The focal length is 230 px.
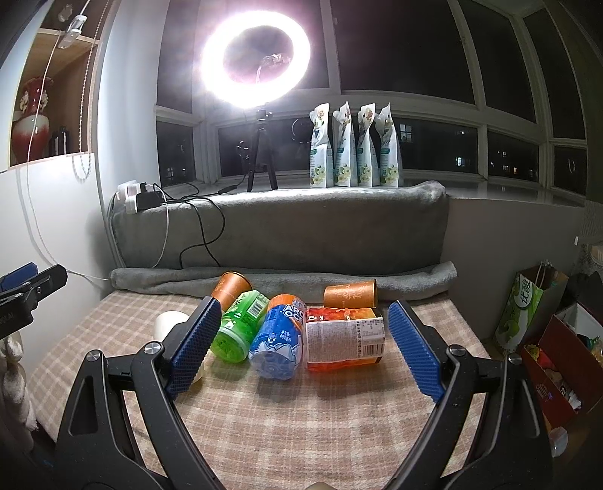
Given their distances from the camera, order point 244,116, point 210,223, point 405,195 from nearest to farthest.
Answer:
point 405,195
point 210,223
point 244,116

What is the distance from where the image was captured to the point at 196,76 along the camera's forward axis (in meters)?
0.96

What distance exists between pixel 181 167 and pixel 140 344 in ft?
3.17

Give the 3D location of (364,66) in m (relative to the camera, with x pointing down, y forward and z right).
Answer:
(-0.916, 0.954, 0.328)

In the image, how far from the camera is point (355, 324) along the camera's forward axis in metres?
0.26

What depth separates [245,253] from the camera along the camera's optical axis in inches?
18.64

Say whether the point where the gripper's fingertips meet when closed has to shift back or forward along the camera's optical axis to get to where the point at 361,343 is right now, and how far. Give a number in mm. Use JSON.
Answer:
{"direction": "forward", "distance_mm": 115}

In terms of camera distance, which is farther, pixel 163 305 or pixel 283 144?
pixel 283 144

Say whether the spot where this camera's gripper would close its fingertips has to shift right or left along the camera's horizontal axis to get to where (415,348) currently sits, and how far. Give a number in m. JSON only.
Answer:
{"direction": "right", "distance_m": 0.045}

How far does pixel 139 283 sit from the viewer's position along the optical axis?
466 millimetres

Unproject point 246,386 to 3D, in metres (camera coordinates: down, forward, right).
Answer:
(0.193, 0.253, -0.073)

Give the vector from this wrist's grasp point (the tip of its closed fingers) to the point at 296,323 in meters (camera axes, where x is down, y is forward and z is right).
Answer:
(0.079, 0.171, -0.010)

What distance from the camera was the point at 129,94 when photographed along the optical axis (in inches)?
20.04

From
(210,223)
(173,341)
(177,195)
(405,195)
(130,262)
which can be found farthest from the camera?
(177,195)

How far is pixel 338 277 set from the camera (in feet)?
1.38

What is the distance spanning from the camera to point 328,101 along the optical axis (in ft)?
3.36

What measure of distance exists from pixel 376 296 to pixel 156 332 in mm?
337

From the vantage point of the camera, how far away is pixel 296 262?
18.44 inches

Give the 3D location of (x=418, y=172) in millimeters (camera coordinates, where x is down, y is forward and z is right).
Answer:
(-360, 1112, 629)

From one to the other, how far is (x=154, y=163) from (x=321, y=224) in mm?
710

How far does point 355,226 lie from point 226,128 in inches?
41.86

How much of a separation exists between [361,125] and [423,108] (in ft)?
2.50

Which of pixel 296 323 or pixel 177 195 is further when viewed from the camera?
pixel 177 195

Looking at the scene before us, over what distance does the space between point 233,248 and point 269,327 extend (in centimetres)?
23.4

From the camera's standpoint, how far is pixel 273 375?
25.6 cm

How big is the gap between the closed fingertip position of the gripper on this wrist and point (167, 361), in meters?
0.08

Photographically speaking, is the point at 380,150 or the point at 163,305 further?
the point at 380,150
